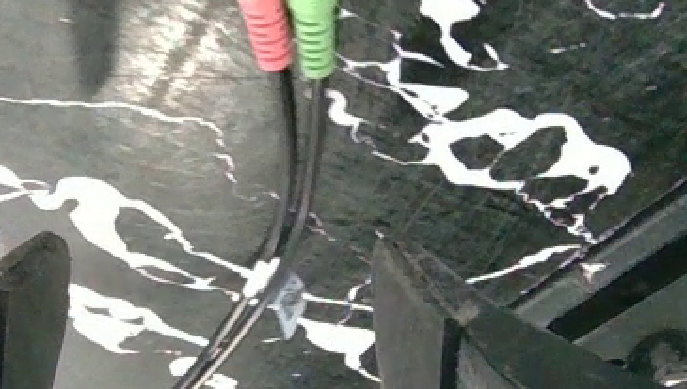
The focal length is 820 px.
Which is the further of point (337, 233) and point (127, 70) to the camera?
point (337, 233)

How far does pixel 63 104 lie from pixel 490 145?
8.4 cm

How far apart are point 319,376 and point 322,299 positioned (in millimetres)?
38

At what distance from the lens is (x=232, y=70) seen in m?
0.148

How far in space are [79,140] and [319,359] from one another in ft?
0.318

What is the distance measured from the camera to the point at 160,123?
0.157 m

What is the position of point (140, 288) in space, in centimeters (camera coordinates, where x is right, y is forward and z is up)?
(-5.0, 19.8, -2.3)

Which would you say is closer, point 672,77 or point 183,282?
point 672,77

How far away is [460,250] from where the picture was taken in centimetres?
19.0

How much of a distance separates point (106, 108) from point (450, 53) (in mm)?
66

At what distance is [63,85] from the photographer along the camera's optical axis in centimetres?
14.9

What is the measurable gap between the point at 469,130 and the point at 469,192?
18 mm

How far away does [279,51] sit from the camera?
0.460 feet

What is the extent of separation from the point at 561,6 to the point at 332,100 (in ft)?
0.143

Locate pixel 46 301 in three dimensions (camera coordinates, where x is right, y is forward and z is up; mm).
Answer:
(-49, 132, -18)

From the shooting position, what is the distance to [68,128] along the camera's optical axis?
158 millimetres

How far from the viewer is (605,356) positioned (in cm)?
21.4

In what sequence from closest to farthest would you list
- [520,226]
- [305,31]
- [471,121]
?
[305,31]
[471,121]
[520,226]

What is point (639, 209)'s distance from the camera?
181mm

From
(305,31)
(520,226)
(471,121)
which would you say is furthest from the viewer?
(520,226)

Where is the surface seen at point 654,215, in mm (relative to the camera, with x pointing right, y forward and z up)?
(66, 182, -4)

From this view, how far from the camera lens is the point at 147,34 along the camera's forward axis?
0.141 meters

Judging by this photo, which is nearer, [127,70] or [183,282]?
[127,70]
